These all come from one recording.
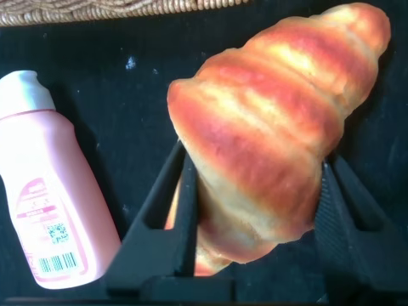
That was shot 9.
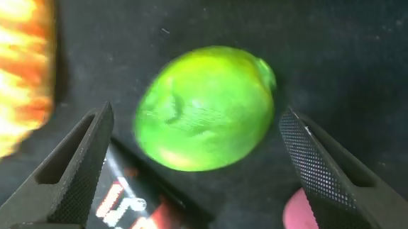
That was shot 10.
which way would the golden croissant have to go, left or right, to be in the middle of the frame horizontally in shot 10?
right
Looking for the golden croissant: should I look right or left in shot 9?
right
